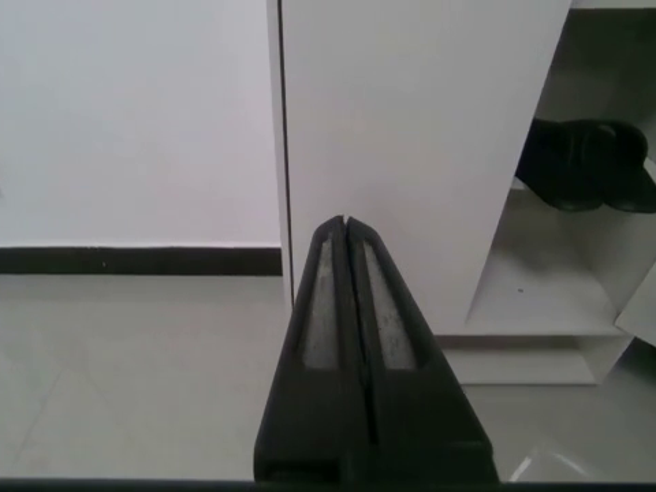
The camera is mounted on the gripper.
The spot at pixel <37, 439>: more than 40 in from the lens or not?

No.

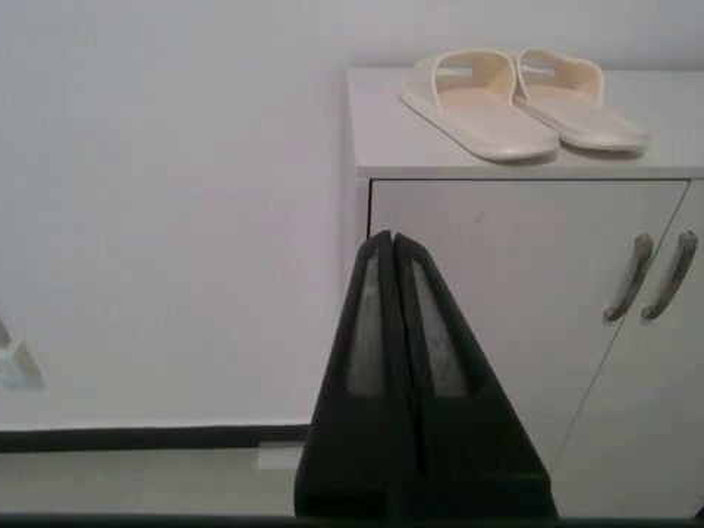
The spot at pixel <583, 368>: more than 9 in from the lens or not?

Yes.

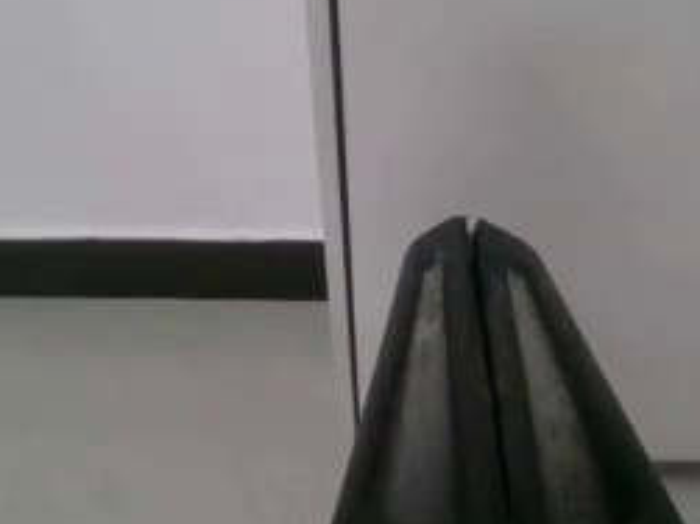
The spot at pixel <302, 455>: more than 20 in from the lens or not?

Yes.

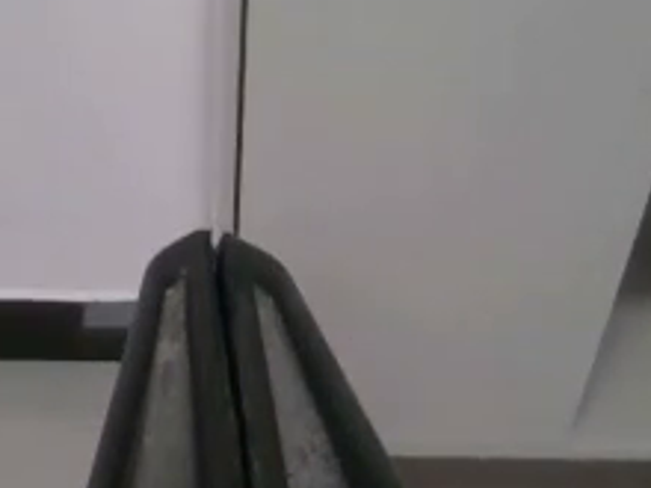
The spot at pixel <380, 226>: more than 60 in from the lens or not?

No.

